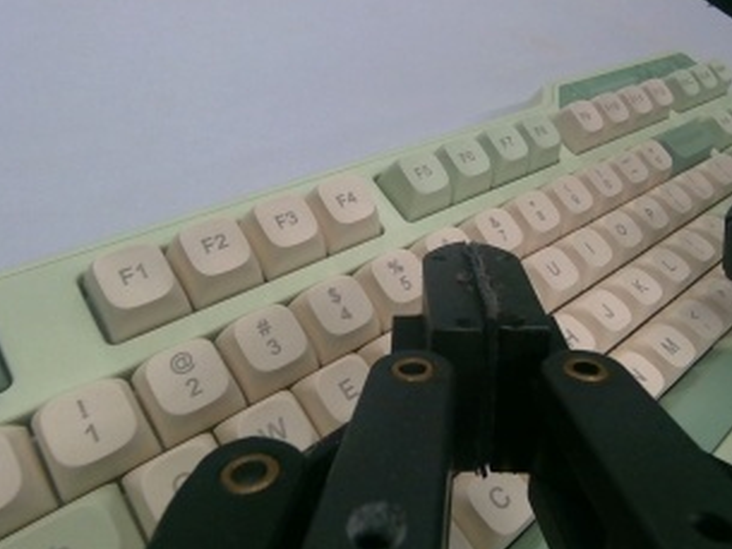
Which one is more distant from the lens: the keys at (x=267, y=233) or point (x=483, y=401)?

keys at (x=267, y=233)

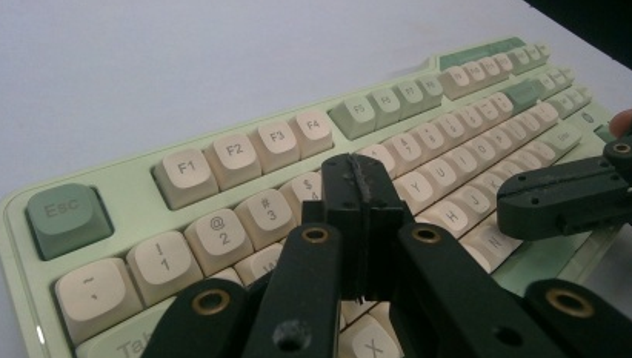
Which one is more distant from the lens: the keyboard at (x=243, y=148) or point (x=495, y=140)?

point (x=495, y=140)

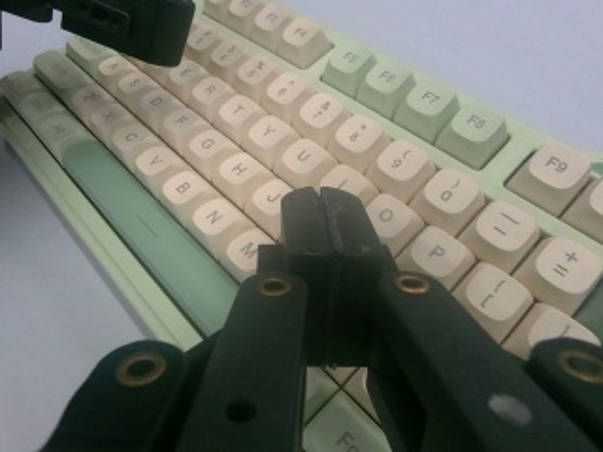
Which one is more distant from the lens: point (x=185, y=170) or point (x=155, y=405)?

point (x=185, y=170)

